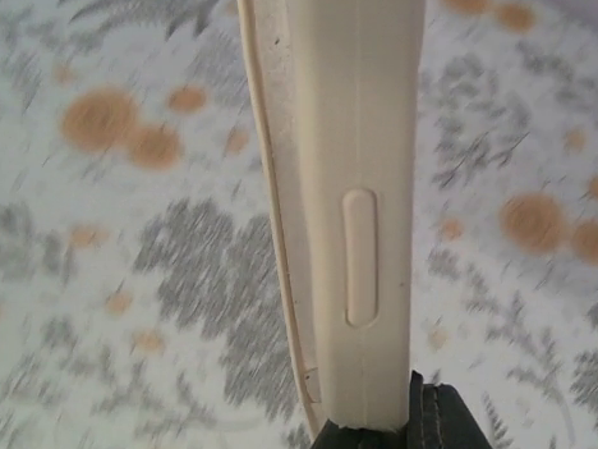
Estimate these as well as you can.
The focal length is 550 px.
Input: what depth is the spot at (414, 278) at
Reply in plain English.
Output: It's roughly 31.5 centimetres from the lens.
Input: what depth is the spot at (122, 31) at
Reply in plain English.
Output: It's roughly 39.4 centimetres from the lens.
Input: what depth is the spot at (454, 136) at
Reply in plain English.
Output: It's roughly 34.6 centimetres from the lens.
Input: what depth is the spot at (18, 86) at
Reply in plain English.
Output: It's roughly 38.3 centimetres from the lens.
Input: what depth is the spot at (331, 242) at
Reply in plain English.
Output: It's roughly 6.0 centimetres from the lens.
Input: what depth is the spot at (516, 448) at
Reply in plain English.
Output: It's roughly 27.8 centimetres from the lens.
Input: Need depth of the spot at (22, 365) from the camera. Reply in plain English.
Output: Looks like 31.8 centimetres.
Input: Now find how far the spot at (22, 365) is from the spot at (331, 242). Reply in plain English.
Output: approx 30.7 centimetres
